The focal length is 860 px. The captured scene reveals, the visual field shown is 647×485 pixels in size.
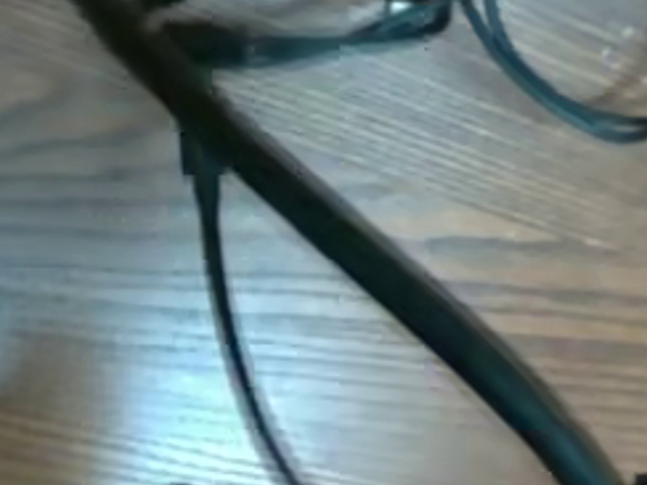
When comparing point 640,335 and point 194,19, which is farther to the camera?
point 640,335

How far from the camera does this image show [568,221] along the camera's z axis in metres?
0.318

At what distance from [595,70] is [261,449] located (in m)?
0.190

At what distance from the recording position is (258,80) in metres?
0.286

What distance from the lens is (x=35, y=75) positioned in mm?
279

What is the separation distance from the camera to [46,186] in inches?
11.53

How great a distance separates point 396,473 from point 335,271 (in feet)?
0.312

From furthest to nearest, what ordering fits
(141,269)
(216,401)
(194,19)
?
(216,401)
(141,269)
(194,19)

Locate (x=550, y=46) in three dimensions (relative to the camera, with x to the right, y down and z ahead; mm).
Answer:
(79, -68, 292)

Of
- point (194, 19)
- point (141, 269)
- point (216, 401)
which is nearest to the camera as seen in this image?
point (194, 19)

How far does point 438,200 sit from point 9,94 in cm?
14.5

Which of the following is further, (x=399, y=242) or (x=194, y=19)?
(x=399, y=242)

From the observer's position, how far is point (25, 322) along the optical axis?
0.310 metres

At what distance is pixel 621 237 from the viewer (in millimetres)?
323

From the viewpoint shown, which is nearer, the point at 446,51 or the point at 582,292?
the point at 446,51

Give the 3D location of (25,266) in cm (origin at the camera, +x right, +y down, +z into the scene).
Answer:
(-9.9, 0.8, 30.2)

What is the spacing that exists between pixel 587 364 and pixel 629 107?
107 millimetres

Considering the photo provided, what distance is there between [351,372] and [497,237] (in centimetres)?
7.6

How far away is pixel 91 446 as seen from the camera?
33.1cm

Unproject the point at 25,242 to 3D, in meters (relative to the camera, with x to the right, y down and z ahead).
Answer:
(-0.098, 0.000, 0.299)

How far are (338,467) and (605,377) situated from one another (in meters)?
0.116

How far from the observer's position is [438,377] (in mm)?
337

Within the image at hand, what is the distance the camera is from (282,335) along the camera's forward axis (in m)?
0.323
